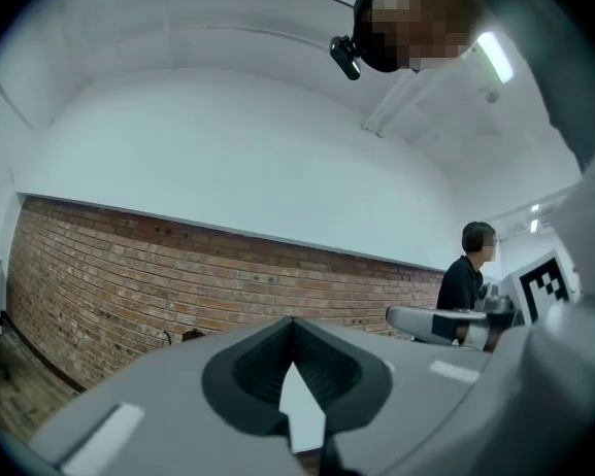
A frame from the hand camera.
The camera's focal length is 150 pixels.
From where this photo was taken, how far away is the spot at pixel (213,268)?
Around 78.5 cm
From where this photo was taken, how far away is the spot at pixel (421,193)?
Around 142.5 cm
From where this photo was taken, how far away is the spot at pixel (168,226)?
Around 75.4 cm
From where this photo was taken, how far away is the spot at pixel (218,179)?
Around 77.1 cm
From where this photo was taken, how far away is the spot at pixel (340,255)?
Around 105.7 cm
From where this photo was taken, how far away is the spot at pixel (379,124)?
Around 133.7 cm
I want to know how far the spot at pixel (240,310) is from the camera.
Around 77.1 cm
